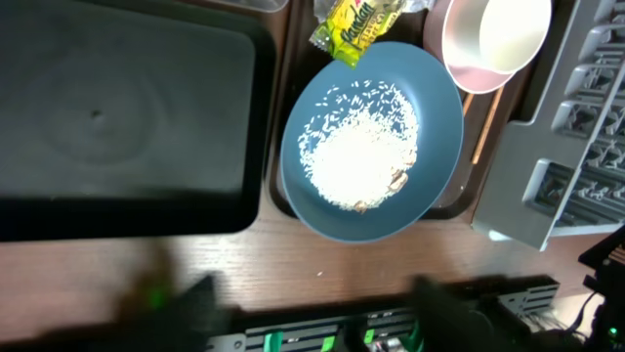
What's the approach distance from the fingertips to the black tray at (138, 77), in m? 0.194 m
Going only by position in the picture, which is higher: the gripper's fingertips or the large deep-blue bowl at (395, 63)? The large deep-blue bowl at (395, 63)
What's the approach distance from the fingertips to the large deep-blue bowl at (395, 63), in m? 0.248 m
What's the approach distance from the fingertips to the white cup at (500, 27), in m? 0.221 m
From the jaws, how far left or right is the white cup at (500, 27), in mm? Right by 156 mm
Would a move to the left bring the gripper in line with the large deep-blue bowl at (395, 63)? No
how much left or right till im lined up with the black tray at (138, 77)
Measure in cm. Left by 14.3 cm
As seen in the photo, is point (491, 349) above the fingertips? No
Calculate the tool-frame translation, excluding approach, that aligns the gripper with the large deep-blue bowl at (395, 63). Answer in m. Right by 0.078 m, then up by 0.037 m
